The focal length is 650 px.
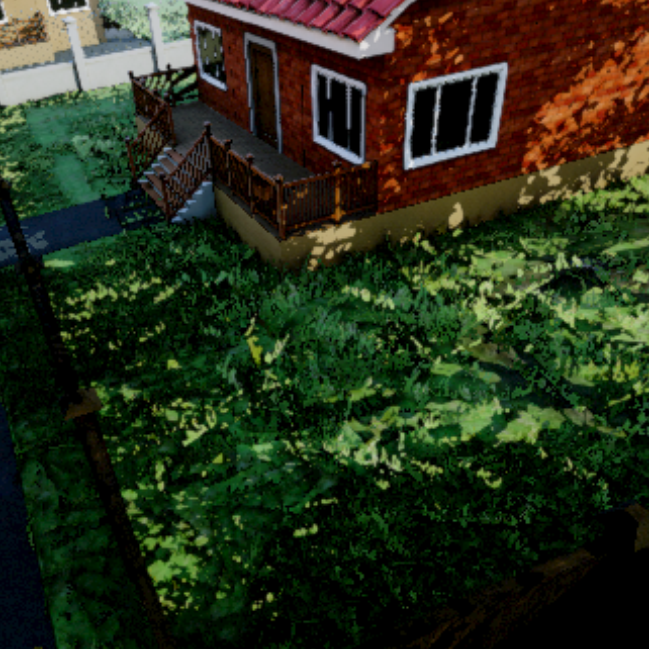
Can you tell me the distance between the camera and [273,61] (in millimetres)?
15249

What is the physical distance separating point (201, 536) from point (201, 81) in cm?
1578

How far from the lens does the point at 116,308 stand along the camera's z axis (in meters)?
11.8

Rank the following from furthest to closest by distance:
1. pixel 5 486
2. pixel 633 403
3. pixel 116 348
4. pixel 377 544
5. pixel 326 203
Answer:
pixel 326 203 → pixel 116 348 → pixel 633 403 → pixel 5 486 → pixel 377 544

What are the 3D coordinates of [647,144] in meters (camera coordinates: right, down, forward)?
(6.67, -3.55, 15.50)

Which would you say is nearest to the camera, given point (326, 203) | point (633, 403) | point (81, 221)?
point (633, 403)

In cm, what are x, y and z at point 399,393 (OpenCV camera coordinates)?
(102, 105, 937)

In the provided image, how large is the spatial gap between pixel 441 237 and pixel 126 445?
292 inches

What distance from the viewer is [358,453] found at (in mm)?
8176

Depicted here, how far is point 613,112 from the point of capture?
47.8 ft

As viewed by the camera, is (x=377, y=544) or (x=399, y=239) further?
(x=399, y=239)

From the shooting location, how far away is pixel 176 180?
14.3 meters

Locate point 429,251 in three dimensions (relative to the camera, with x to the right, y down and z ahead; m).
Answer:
(1.93, -1.25, 13.19)

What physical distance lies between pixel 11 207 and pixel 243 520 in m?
6.40

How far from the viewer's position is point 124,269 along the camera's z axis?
1289cm

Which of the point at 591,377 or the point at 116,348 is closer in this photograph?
the point at 591,377

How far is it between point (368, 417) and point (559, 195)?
320 inches

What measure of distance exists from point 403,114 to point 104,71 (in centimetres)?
1829

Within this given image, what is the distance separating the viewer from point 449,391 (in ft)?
31.1

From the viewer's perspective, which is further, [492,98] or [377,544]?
[492,98]

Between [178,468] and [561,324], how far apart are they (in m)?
6.43

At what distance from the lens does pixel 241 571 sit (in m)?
6.78

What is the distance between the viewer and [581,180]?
15058 mm
